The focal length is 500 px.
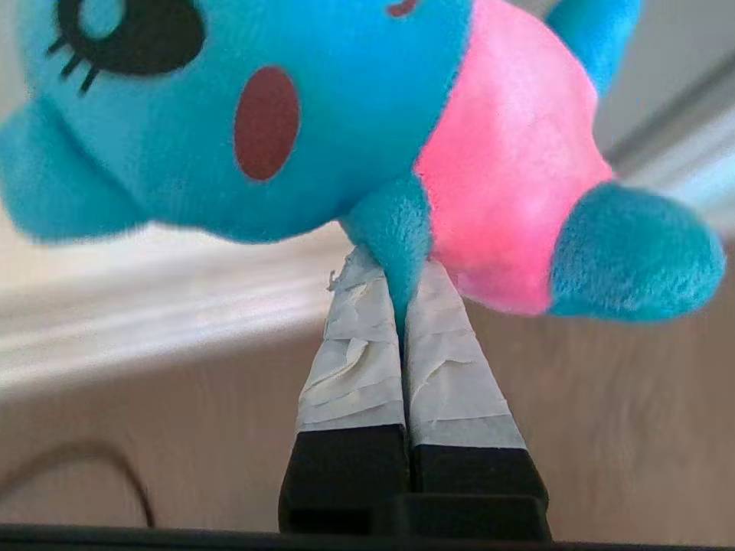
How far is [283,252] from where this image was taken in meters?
0.603

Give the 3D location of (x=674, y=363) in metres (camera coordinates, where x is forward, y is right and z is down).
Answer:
(0.706, 0.427, 0.123)

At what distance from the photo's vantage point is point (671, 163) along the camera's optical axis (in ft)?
1.272

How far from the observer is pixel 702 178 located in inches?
17.52

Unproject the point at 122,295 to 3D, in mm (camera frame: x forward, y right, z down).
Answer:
(570, -289, 23)

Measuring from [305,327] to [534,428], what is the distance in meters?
0.330

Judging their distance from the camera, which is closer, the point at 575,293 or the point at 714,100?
the point at 575,293

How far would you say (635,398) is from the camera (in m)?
0.688

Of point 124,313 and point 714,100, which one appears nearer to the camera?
point 714,100

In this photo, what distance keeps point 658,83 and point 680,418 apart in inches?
17.87

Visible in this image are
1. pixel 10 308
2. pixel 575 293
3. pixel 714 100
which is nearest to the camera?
pixel 575 293

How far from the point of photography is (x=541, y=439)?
25.94 inches

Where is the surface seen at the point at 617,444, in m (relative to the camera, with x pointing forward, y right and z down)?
(0.671, 0.332, 0.225)

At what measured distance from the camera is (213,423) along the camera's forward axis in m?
0.612

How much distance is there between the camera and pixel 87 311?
56.0cm

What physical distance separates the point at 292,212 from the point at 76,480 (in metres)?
0.627

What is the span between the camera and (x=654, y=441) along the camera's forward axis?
67.7 cm

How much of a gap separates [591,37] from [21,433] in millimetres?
704

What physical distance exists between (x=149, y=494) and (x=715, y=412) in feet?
2.471

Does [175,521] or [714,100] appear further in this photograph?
[175,521]

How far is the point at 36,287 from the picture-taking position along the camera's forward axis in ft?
1.831

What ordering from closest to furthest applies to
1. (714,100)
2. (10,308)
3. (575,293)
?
1. (575,293)
2. (714,100)
3. (10,308)

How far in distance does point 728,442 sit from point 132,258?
81.7cm
